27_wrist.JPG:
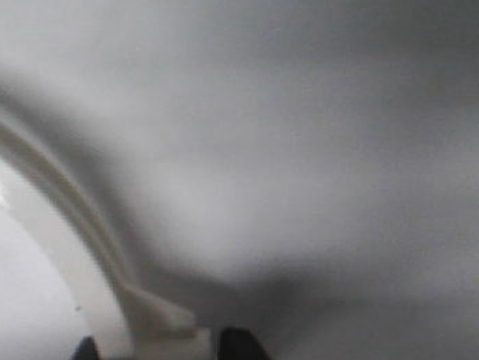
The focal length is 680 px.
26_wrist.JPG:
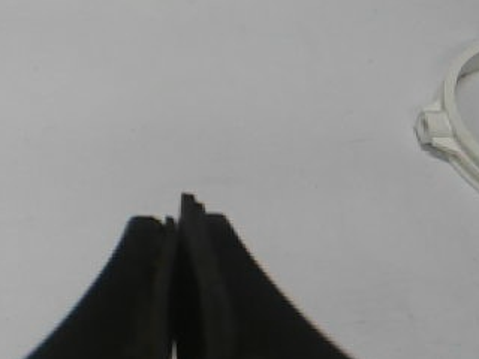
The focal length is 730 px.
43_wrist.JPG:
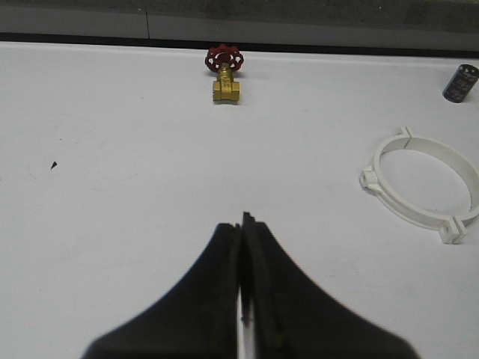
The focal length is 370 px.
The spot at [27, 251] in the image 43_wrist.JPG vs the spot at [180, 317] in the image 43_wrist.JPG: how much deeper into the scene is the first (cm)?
26.0
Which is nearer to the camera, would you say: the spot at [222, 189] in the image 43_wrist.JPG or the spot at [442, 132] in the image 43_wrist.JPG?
spot at [222, 189] in the image 43_wrist.JPG
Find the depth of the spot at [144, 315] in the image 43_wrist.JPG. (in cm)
6.8
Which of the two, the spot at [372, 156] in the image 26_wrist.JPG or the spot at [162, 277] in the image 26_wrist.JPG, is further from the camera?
spot at [372, 156] in the image 26_wrist.JPG
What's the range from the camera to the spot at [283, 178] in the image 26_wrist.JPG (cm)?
39.2
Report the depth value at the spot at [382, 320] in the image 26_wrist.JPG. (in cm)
35.5
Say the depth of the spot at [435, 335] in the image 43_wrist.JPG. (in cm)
31.2
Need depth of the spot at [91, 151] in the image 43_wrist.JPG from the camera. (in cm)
40.8
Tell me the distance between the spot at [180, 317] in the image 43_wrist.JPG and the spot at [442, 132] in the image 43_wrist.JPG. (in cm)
50.7
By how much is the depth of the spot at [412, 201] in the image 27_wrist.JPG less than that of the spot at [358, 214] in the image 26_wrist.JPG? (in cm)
26.6
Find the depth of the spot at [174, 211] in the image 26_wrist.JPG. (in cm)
37.1
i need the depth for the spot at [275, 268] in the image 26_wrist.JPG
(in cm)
36.3
